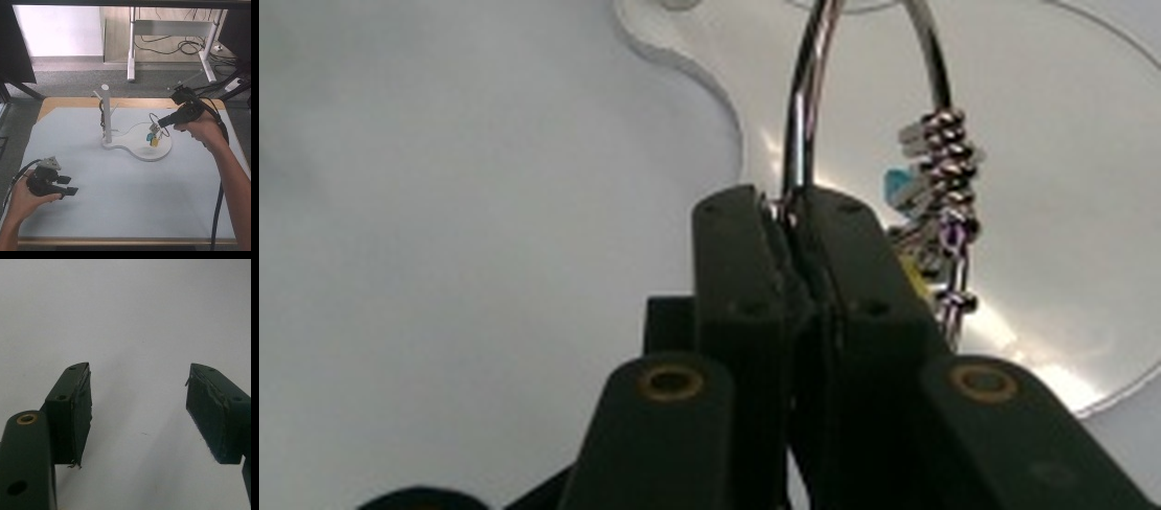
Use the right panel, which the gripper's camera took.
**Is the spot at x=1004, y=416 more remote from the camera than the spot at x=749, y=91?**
no

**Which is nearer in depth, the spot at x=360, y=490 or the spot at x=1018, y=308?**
the spot at x=1018, y=308

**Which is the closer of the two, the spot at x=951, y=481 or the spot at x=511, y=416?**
the spot at x=951, y=481

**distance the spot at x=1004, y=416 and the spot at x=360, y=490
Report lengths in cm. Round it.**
31 centimeters

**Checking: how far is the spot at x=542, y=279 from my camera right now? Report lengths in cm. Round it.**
33 centimeters

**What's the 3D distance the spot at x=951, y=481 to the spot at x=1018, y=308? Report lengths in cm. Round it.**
23 centimeters

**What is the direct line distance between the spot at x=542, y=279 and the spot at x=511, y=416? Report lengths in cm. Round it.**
5 centimeters

